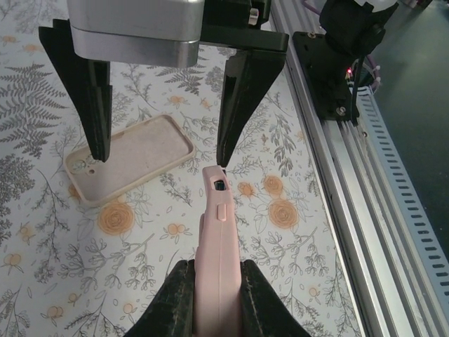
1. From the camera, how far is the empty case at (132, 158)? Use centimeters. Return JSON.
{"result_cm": 38.0}
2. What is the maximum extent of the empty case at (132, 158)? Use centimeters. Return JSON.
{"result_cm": 15.2}
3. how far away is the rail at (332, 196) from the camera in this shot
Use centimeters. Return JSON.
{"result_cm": 41.1}
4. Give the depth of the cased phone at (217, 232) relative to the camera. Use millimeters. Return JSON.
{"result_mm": 93}
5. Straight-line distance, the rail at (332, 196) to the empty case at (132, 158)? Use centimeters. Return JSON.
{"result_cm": 27.0}
